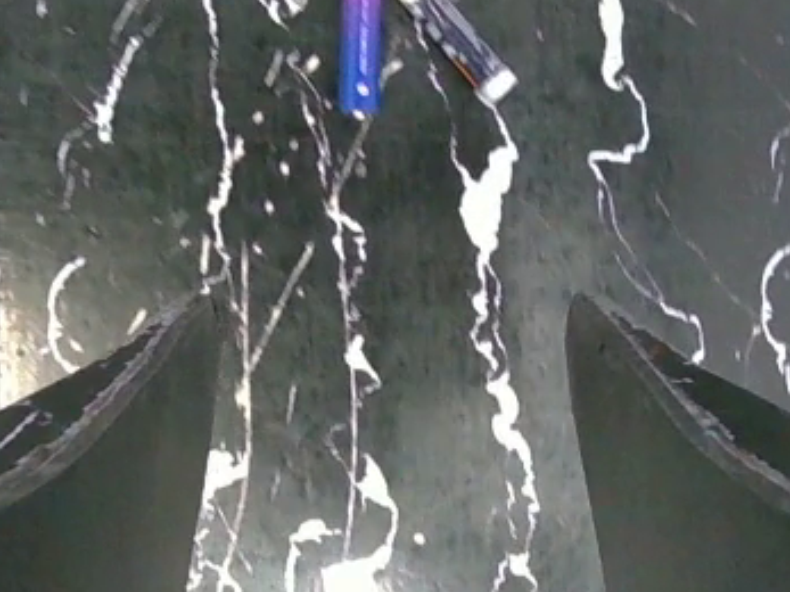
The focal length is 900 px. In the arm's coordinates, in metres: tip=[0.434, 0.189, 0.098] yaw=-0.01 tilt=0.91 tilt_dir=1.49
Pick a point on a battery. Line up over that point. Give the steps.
Battery: at (440, 23)
Spot straight below the gripper: (373, 292)
Gap right in the picture ≈ 0.017 m
Gap up in the picture ≈ 0.069 m
Picture right, in the arm's axes = (cos(yaw), sin(yaw)) = (cos(-0.01), sin(-0.01)) = (1.000, -0.010)
Picture up, in the arm's axes = (-sin(yaw), cos(yaw)) = (0.010, 1.000)
Move = gap right × picture right + gap up × picture up = 0.017 × (1.000, -0.010) + 0.069 × (0.010, 1.000) = (0.018, 0.069) m
Goal = tip + move = (0.434, 0.189) + (0.018, 0.069) = (0.452, 0.258) m
Length of the move = √(0.018² + 0.069²) = 0.071 m
Lined up before the move (within 0.02 m)? 0.071 ≥ 0.02, so no
